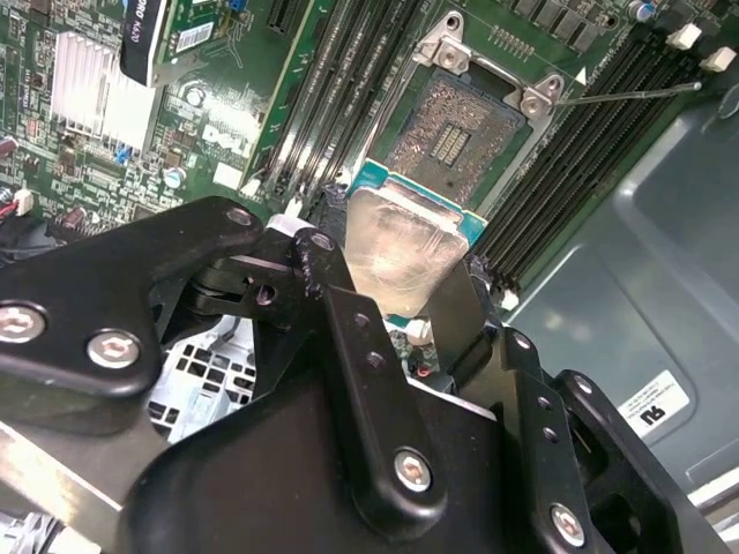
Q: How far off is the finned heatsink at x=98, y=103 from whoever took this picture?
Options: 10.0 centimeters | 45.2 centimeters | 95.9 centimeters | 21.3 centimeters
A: 21.3 centimeters
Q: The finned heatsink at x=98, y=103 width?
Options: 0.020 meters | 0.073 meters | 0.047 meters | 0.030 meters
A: 0.047 meters
